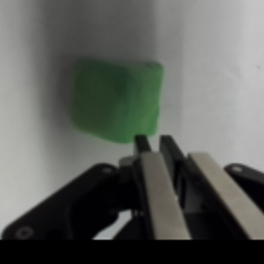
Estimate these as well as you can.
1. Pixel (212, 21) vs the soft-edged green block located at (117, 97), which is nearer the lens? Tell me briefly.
The soft-edged green block located at (117, 97) is in front.
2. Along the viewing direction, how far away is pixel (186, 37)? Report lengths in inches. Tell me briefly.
That's 10.6 in.
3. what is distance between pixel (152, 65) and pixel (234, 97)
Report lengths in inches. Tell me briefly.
~4.7 in
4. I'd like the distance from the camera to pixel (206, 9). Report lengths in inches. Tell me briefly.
Around 10.4 in.
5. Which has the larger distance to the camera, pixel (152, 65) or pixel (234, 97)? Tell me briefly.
Probably pixel (234, 97).
